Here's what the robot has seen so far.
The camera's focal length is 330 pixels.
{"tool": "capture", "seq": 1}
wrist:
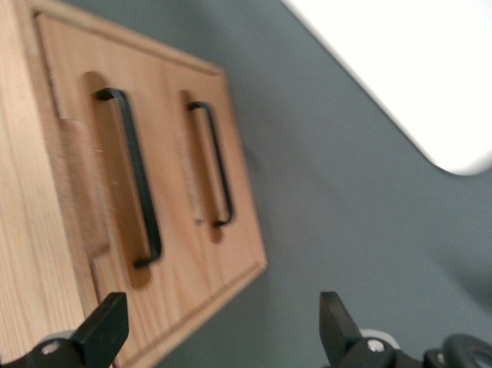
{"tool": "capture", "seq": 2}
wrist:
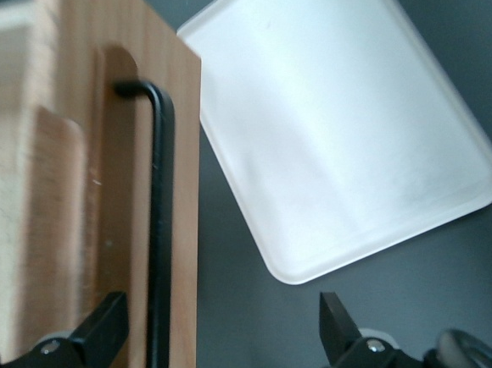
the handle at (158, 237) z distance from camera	6.2 inches
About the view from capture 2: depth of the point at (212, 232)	17.6 inches
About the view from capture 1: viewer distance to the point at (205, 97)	18.3 inches
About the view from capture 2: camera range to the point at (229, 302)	17.1 inches
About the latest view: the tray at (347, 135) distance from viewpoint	15.7 inches
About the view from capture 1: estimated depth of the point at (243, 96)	20.9 inches
